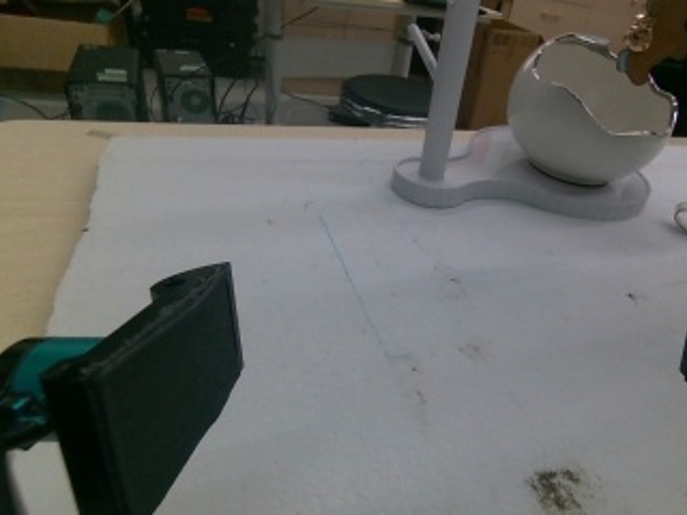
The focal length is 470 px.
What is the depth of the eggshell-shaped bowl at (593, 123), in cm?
37.2
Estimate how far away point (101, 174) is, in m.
0.31
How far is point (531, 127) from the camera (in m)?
0.37
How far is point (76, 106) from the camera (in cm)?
122.0
